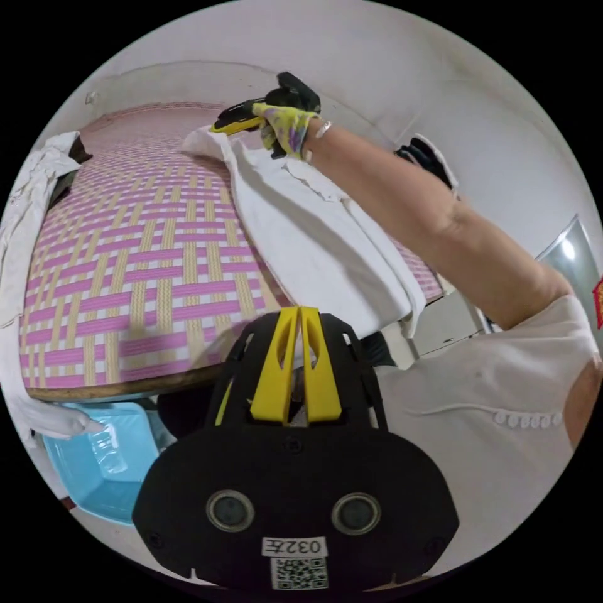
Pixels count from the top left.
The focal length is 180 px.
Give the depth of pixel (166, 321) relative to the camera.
It's about 14.8 centimeters away.
